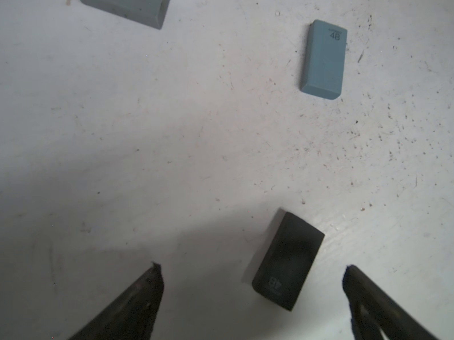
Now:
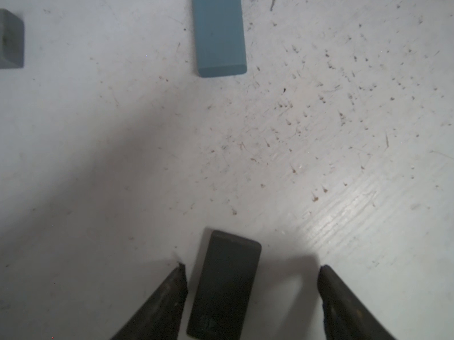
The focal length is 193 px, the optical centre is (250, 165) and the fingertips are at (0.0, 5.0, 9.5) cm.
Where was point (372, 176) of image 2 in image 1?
[402, 204]
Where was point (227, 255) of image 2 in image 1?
[297, 234]
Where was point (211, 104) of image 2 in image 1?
[303, 113]
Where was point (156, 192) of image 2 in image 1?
[247, 168]
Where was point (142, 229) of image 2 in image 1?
[228, 195]
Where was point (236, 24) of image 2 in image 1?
[340, 63]
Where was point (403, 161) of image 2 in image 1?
[424, 200]
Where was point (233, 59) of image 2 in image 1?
[332, 87]
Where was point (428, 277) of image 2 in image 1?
[426, 289]
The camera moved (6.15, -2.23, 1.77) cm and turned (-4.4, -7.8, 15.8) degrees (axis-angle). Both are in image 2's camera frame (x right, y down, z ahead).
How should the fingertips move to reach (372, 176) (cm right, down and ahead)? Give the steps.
In image 1: (402, 204)
Lens distortion: small
With the camera's turn undone = (402, 204) rotated by (4.4, 7.8, -15.8) degrees = (453, 141)
Parallax in x = 453 - 372 = 81 px
Pixels from centre = 453 - 250 = 203 px
Depth = (focal length · move right - pixels from centre · move ahead) / parallax = (193 · 6.15 - 203 · 1.77) / 81 = (1186.95 - 359.31) / 81 = 827.64 / 81 = 10.2 cm
Right of the camera = (x - centre x) · depth / focal length = (372 - 250) · 10.2 / 193 = 6.4 cm
Down from the camera = (y - centre y) · depth / focal length = (176 - 165) · 10.2 / 193 = 0.6 cm
Offset = (right, down, depth) - fingertips = (6.4, 0.6, 10.2) - (0.0, 5.0, 9.5) = (6.4, -4.4, 0.7) cm
Would the fingertips close on that exact spot? no
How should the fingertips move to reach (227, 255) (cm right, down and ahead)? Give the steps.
In image 1: (297, 234)
Lens distortion: small
With the camera's turn undone = (297, 234) rotated by (4.4, 7.8, -15.8) degrees = (340, 202)
Parallax in x = 340 - 227 = 113 px
Pixels from centre = 340 - 250 = 90 px
Depth = (focal length · move right - pixels from centre · move ahead) / parallax = (193 · 6.15 - 90 · 1.77) / 113 = (1186.95 - 159.3) / 113 = 1027.65 / 113 = 9.1 cm
Right of the camera ≈ -1.1 cm
Down from the camera ≈ 4.0 cm
Offset = (right, down, depth) - fingertips = (-1.1, 4.0, 9.1) - (0.0, 5.0, 9.5) = (-1.1, -1.0, -0.4) cm
Would the fingertips close on that exact spot? maybe
